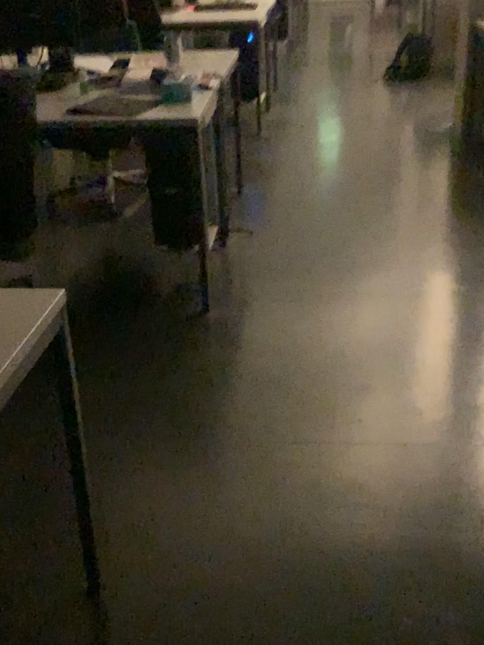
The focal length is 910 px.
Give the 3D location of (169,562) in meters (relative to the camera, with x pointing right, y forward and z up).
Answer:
(-0.17, 2.14, -0.57)

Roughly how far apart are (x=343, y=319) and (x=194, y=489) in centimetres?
119

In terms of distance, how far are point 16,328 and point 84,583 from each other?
75 cm

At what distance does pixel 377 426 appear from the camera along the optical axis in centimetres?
267

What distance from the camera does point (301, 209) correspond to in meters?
4.59

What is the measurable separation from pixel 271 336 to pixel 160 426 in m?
0.70

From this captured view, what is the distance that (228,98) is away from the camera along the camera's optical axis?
3.98 m

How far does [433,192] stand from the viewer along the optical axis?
478cm

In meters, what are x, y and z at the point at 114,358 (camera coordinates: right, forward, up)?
(-0.45, 3.16, -0.12)

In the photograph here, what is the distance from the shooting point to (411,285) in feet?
12.0

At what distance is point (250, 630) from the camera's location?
1.91 meters

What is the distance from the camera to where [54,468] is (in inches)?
99.9

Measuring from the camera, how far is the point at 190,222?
361cm

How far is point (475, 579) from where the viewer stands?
2.03m

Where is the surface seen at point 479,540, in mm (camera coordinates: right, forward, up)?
(575, 2164, -527)
